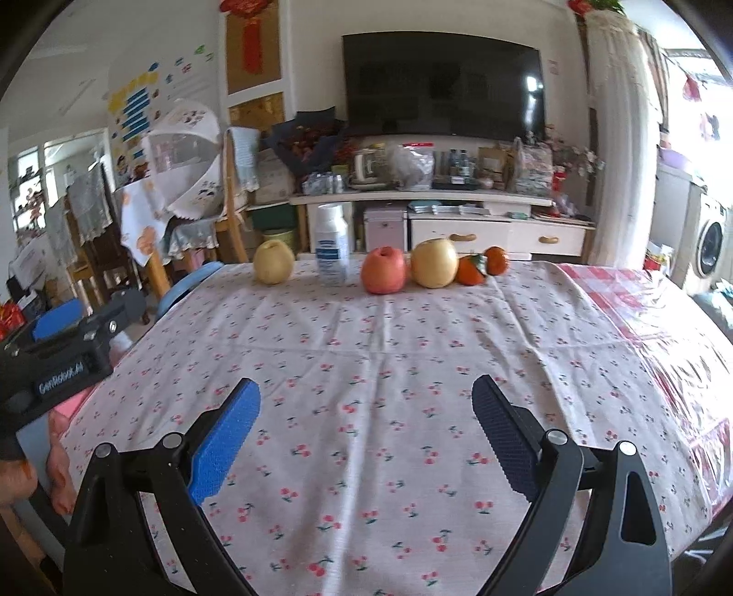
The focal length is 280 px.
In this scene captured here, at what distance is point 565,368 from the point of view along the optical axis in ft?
0.882

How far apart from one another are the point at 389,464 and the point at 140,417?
0.287 meters

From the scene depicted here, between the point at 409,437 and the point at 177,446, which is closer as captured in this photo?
the point at 177,446

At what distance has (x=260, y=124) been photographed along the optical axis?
1.452m

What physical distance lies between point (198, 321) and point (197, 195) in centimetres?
112.1

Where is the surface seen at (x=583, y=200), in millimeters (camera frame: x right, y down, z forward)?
(1373, -659, 1326)

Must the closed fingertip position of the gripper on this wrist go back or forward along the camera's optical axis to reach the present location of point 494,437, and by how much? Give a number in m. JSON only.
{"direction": "back", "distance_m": 0.044}

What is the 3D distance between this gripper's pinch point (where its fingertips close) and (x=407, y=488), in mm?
124

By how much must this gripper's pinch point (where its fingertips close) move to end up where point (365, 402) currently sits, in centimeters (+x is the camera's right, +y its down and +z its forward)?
(-0.4, 6.0, 13.7)

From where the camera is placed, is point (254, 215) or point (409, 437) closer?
point (409, 437)

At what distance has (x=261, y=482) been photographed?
0.188m

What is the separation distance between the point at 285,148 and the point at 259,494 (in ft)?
5.156

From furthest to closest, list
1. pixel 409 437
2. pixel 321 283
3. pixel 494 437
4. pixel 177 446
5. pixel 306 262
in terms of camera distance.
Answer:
pixel 306 262 → pixel 321 283 → pixel 409 437 → pixel 494 437 → pixel 177 446

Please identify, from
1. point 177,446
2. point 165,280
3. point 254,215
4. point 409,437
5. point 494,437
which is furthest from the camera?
point 254,215

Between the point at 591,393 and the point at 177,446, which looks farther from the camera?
the point at 591,393

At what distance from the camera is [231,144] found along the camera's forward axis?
1.150 meters

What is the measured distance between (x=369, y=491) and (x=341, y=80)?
6.097 ft

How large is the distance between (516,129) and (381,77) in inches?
33.79

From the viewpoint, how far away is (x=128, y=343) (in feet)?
1.198

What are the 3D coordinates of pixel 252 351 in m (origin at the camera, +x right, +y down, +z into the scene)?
(-0.150, 0.062, 0.340)

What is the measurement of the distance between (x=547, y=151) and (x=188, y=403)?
1804 millimetres

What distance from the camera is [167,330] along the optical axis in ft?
1.276

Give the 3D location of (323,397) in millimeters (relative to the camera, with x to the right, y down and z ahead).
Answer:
(-46, 96, 274)

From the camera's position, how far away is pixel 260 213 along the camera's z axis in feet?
5.088

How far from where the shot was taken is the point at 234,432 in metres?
0.083

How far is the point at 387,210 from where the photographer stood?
139.1cm

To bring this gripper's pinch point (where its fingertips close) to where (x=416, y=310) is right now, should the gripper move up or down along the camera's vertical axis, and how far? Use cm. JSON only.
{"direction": "up", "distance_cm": 2.7}
